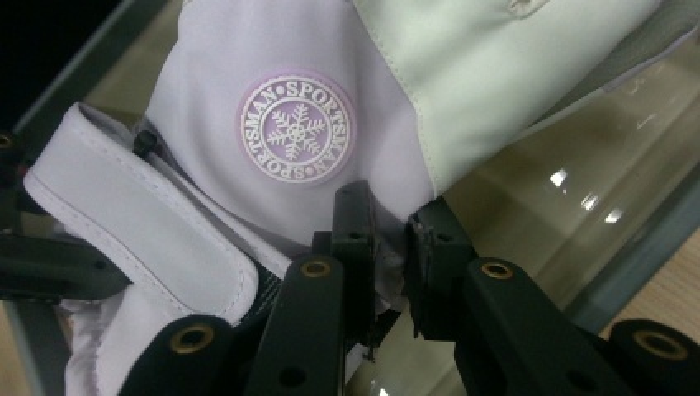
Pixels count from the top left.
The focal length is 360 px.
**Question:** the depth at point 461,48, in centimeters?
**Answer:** Depth: 8.5 centimeters.

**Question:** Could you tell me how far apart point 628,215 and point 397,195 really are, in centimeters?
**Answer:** Somewhere around 11.0 centimeters.

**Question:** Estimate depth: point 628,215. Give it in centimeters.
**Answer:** Maybe 14.1 centimeters.

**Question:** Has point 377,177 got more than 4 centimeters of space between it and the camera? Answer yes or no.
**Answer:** yes

